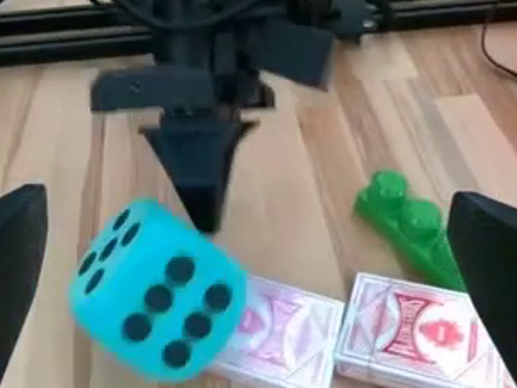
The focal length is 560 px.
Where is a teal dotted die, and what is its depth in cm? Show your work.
Location: (159, 285)
Edges: (111, 353), (203, 237)
Apparent span = sqrt((203 - 111)^2 + (353 - 237)^2) = 148 px
Physical span ≈ 7.8 cm
Distance = focal length * physical span / apparent span = 560 * 7.8 / 148 = 29.5 cm
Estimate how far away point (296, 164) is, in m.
0.47
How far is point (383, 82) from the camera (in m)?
0.54
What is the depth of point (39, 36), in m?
0.60
